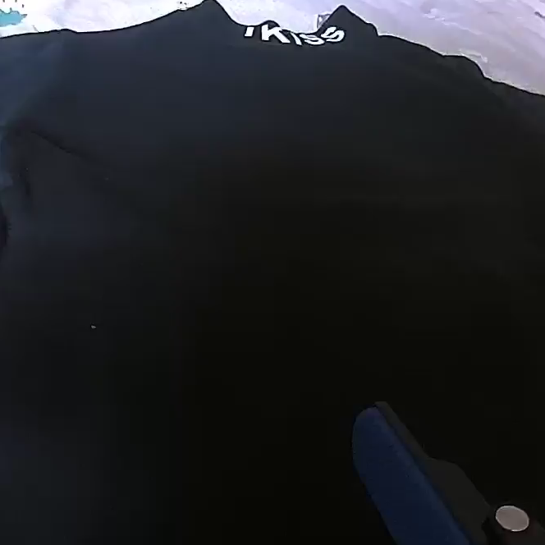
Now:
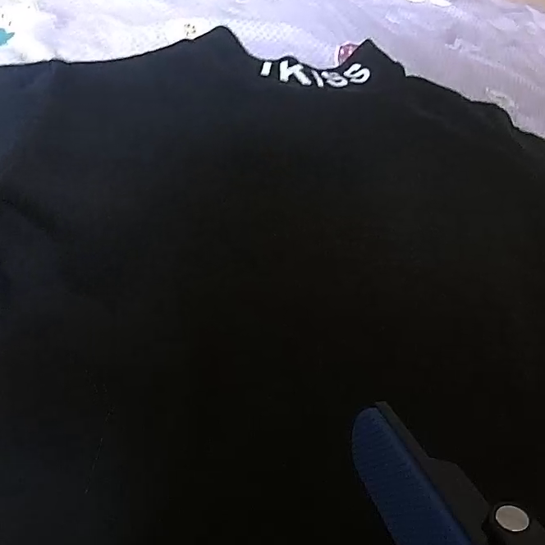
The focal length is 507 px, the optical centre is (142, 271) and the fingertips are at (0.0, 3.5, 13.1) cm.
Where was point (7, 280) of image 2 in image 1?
[30, 183]
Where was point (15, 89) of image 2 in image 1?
[31, 52]
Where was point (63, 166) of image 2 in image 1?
[75, 105]
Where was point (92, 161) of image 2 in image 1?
[99, 101]
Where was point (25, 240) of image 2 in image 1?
[45, 152]
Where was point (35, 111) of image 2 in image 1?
[49, 67]
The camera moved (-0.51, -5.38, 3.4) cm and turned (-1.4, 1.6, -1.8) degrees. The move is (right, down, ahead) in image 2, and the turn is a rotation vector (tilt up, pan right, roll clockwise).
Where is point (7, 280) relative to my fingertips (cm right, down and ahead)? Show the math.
In image 1: (30, 183)
Lens distortion: small
Without the rotation = (30, 183) rotated by (1.4, -1.6, 1.8) degrees = (18, 166)
Disparity in y = 166 - 280 = -114 px
Pixels from centre = 166 - 271 = -105 px
Depth = (focal length · move down - pixels from centre · move ahead) / disparity = (507 · (-5.38) - (-105) · 3.4) / (-114) = (-2727.66 - (-357)) / (-114) = -2370.66 / (-114) = 20.8 cm
Right of the camera ≈ -5.7 cm
Down from the camera ≈ 0.4 cm
Offset = (right, down, depth) - fingertips = (-5.7, 0.4, 20.8) - (0.0, 3.5, 13.1) = (-5.7, -3.1, 7.7) cm
Between the fingers? no
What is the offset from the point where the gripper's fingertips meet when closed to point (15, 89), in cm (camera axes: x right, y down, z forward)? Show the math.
In image 1: (31, 52)
Lens distortion: too large to triangulate
Depth ≈ 28.8 cm
Right of the camera ≈ -7.7 cm
Down from the camera ≈ -11.0 cm
Offset = (right, down, depth) - fingertips = (-7.7, -11.0, 28.8) - (0.0, 3.5, 13.1) = (-7.7, -14.5, 15.7) cm
Between the fingers? no
